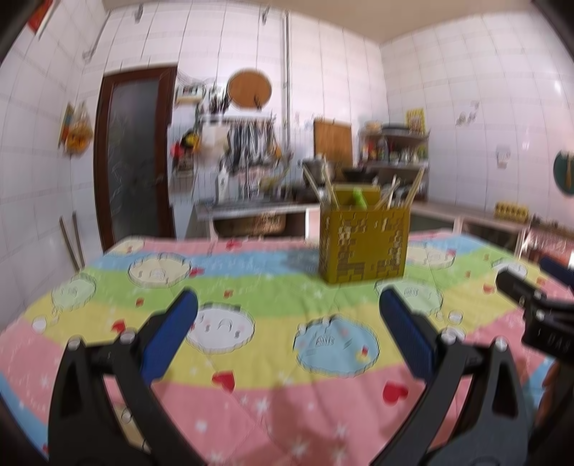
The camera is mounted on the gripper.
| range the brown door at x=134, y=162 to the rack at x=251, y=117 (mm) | 957 |
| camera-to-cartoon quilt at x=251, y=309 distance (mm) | 293 |
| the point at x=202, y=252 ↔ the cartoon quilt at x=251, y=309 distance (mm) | 262 |
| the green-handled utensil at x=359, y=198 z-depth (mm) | 398 |
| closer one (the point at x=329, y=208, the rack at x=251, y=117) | point at x=329, y=208 |
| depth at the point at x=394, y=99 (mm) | 2071 |
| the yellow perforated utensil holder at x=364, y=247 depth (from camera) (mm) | 353 |
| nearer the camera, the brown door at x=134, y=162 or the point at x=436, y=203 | brown door at x=134, y=162 |
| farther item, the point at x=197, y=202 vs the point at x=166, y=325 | point at x=197, y=202 |
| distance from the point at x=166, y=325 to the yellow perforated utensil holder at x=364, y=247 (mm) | 331 |
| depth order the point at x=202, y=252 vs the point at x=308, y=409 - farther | point at x=202, y=252 |
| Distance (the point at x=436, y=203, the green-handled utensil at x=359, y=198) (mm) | 1626 |
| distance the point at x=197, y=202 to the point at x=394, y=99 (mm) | 2406 |
